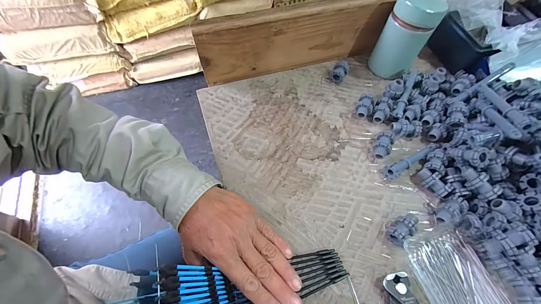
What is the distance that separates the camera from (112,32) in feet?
3.668

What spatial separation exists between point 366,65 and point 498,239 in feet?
0.994

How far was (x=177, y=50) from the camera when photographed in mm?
1268

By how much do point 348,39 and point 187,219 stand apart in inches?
14.20

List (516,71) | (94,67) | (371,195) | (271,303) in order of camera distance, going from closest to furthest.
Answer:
(271,303), (371,195), (516,71), (94,67)

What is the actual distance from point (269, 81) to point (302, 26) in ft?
0.305

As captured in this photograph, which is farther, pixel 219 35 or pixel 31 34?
pixel 31 34

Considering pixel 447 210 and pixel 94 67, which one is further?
pixel 94 67

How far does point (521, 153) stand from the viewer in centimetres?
30.4

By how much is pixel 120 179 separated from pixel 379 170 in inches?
12.27

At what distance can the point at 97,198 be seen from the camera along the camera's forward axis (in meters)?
1.066

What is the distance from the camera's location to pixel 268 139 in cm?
35.1

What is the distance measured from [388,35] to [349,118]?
0.141 meters

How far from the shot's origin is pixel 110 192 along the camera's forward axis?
42.83 inches

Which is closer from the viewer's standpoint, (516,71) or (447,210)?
(447,210)

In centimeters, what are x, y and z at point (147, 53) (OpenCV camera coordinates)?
(-59.5, -47.9, 122.7)

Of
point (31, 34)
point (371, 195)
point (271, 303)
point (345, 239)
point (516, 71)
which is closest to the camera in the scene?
point (271, 303)

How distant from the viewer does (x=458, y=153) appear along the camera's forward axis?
0.314 m

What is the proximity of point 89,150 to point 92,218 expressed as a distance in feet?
3.103

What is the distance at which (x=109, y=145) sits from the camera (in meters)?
0.260

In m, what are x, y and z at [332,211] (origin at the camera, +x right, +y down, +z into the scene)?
(0.074, 0.072, 0.306)

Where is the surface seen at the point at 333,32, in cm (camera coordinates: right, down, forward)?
(9.6, -18.3, 38.7)

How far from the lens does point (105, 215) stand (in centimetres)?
102.2
